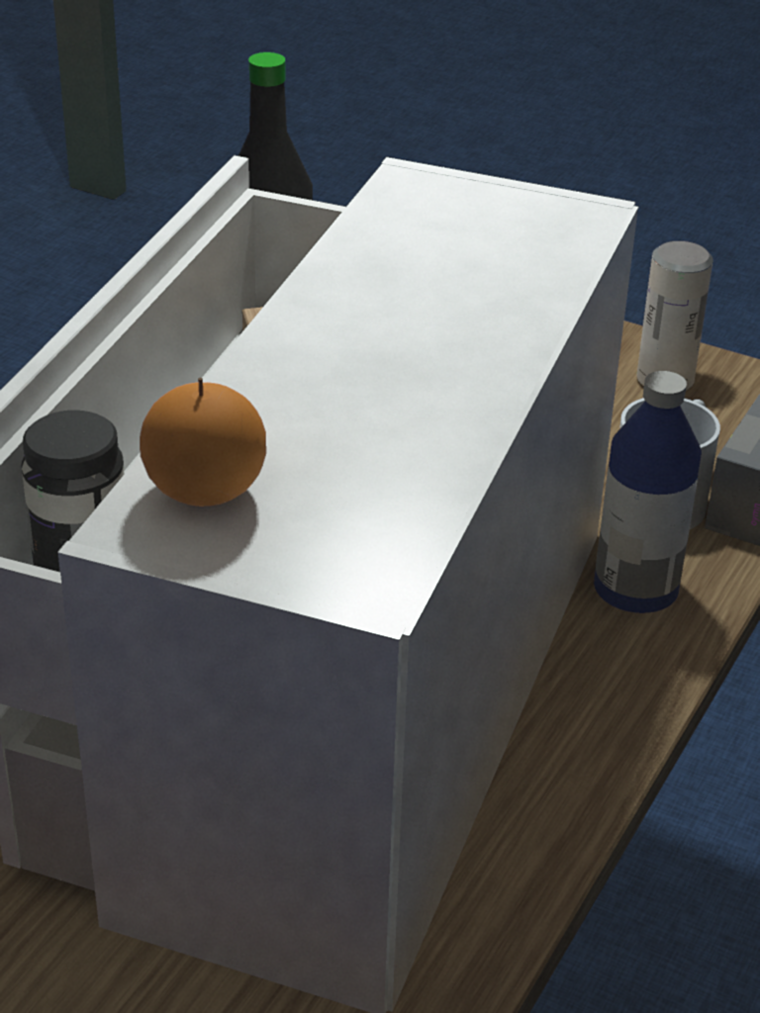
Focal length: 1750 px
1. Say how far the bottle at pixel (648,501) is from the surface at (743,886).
95.4 centimeters
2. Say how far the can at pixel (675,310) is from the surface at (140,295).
55.1 centimeters
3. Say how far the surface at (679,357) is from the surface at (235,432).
74.9 centimeters
